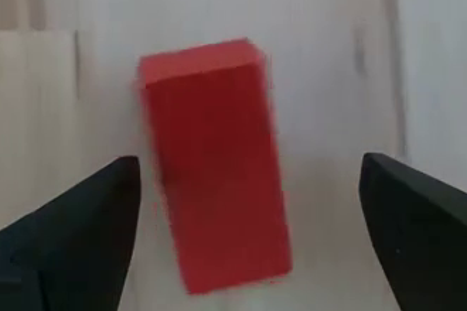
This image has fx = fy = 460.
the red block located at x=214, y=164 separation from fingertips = 0.5 in
